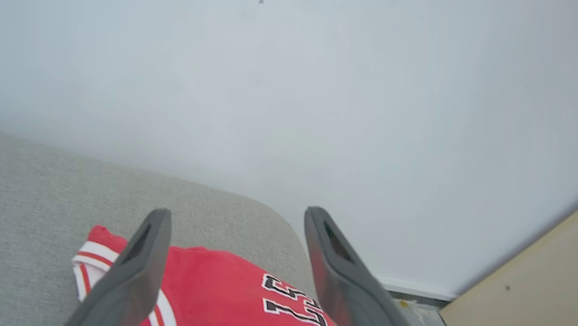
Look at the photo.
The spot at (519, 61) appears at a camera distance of 612 mm.
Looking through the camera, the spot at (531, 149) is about 748 mm away.
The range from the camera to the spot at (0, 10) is 389 mm.
